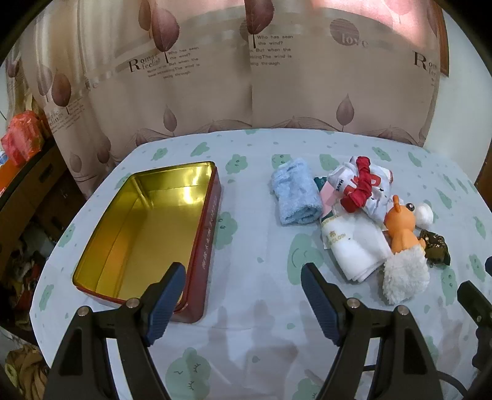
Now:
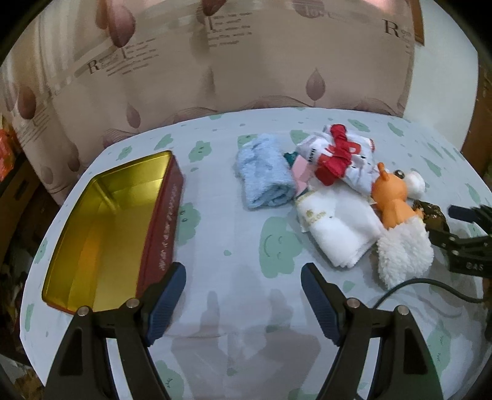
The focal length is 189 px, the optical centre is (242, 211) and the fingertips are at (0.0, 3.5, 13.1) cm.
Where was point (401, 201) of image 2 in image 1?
[408, 231]
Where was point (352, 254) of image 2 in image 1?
[362, 271]
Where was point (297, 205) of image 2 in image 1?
[323, 226]
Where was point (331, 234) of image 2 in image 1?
[347, 253]
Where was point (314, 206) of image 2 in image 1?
[337, 229]
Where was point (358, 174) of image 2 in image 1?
[375, 205]
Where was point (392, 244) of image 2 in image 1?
[396, 266]
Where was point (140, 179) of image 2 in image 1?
[179, 183]
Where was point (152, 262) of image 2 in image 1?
[198, 261]
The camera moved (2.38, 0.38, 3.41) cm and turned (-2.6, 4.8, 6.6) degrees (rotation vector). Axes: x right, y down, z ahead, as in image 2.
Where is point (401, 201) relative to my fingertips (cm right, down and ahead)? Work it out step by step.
Match in image 1: (408, 231)
Lens distortion: too large to triangulate
Estimated depth ≈ 14.5 cm
Right of the camera ≈ 16.5 cm
Down from the camera ≈ -1.1 cm
From the fingertips = (right, down, depth) - fingertips = (16.5, -1.1, 14.5) - (0.0, 3.5, 13.1) = (16.5, -4.6, 1.4) cm
If I closed now, would that point be between the fingertips? no
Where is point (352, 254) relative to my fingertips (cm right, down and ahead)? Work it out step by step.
Match in image 1: (362, 271)
Lens distortion: too large to triangulate
Estimated depth ≈ 14.6 cm
Right of the camera ≈ 9.8 cm
Down from the camera ≈ 3.9 cm
From the fingertips = (right, down, depth) - fingertips = (9.8, 3.9, 14.6) - (0.0, 3.5, 13.1) = (9.8, 0.4, 1.5) cm
If I closed now, would that point be between the fingertips? no
